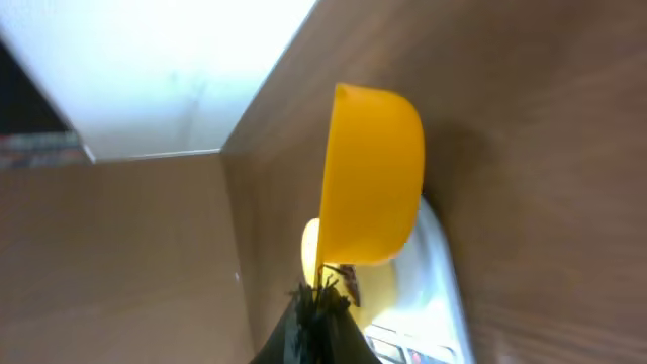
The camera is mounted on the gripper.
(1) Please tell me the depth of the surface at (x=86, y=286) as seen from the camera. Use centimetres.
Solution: About 87.5 centimetres from the camera.
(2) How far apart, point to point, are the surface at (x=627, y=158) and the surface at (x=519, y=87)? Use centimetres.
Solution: About 7.6 centimetres.
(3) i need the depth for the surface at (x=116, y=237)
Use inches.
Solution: Estimated at 36.4 inches.
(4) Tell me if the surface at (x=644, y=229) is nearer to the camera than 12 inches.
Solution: Yes
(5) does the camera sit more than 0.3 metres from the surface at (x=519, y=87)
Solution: No
